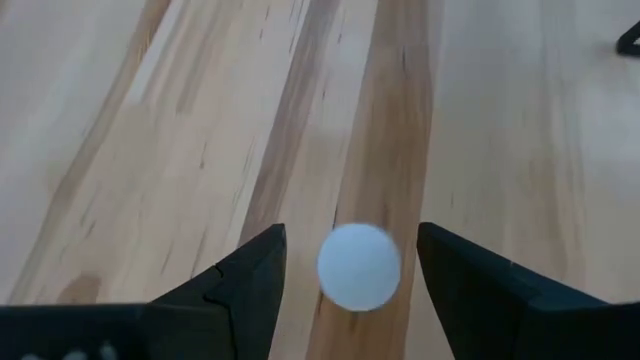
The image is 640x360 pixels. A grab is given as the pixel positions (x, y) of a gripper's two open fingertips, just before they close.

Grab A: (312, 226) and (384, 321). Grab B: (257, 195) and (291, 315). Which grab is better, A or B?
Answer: A

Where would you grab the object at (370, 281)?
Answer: [[319, 216], [380, 330]]

